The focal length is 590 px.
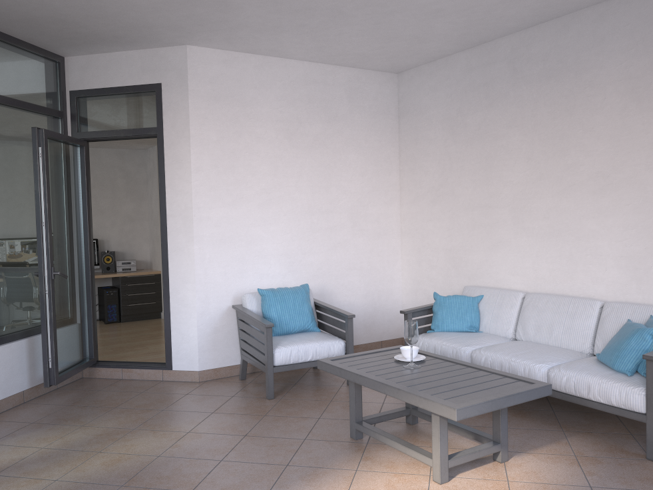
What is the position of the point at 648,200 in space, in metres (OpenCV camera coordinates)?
(2.21, -0.30, 4.06)

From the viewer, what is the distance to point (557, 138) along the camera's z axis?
4.64 m

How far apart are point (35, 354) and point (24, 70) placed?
2.32 meters

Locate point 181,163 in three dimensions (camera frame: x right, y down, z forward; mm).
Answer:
(-1249, -702, 5071)

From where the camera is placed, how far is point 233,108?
525cm

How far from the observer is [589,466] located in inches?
128

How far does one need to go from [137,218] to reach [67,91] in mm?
4471

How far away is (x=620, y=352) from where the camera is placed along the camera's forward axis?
143 inches

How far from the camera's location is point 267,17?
4392 millimetres

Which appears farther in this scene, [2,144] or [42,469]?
[2,144]

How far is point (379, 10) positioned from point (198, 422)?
322 centimetres

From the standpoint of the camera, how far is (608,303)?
4.15 m

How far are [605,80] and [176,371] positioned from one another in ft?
13.6

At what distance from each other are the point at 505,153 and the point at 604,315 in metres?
1.64

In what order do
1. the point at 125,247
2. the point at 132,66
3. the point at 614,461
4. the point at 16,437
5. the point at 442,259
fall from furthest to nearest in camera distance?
the point at 125,247
the point at 442,259
the point at 132,66
the point at 16,437
the point at 614,461

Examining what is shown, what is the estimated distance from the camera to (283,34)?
4814 mm

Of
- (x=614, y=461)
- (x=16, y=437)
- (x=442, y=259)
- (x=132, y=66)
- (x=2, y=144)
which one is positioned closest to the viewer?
(x=614, y=461)

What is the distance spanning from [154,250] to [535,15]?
22.4ft

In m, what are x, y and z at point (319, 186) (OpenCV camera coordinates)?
(-0.07, -0.57, 5.75)

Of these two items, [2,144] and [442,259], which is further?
[442,259]

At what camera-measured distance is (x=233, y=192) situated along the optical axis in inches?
207

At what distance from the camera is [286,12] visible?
4.30m

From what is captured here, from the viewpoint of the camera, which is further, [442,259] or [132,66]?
[442,259]
